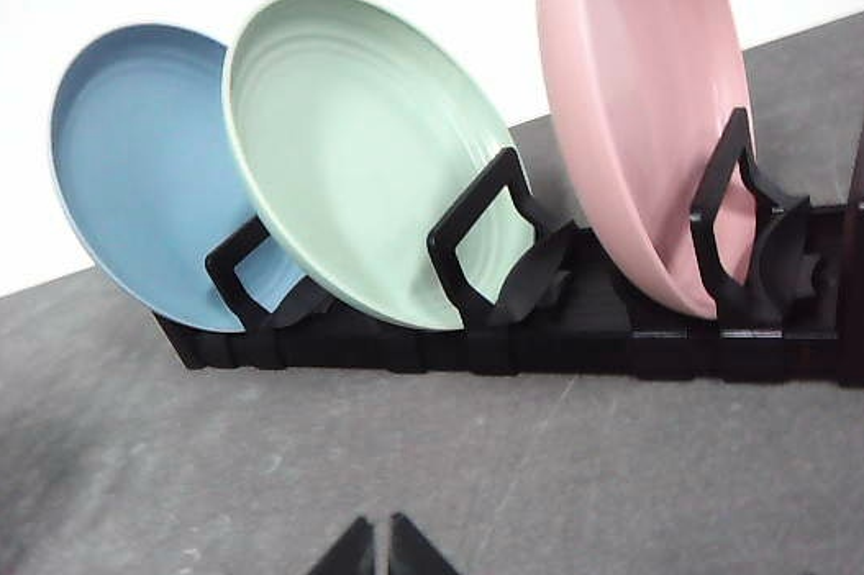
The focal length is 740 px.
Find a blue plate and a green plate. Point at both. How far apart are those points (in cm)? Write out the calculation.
Blue plate: at (146, 176), depth ≈ 46.9 cm
Green plate: at (358, 126), depth ≈ 42.2 cm
Offset in the image plane ≈ 13.6 cm
Depth offset = 46.9 - 42.2 = 4.7 cm
Distance = √(offset in the image plane² + depth offset²) = √(13.6² + 4.7²) = 14.4 cm
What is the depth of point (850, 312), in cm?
27.1
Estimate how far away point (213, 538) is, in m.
0.348
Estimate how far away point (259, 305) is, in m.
0.467
